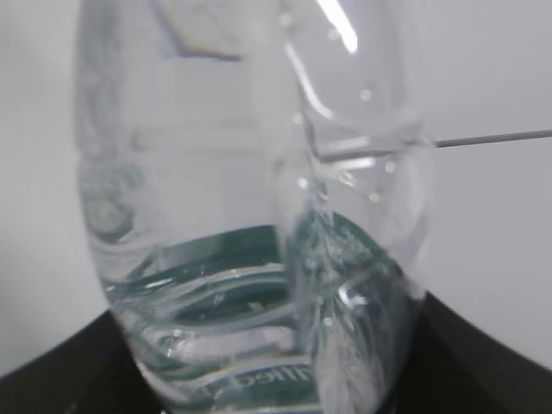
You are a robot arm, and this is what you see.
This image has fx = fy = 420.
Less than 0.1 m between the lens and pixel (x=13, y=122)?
Nope.
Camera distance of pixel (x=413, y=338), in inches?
3.2 in.
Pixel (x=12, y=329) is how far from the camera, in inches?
8.4 in.
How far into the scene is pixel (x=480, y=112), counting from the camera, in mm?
288 mm.
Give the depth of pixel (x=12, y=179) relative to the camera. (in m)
0.230 m.
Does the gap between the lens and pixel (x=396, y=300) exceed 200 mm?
Nope.
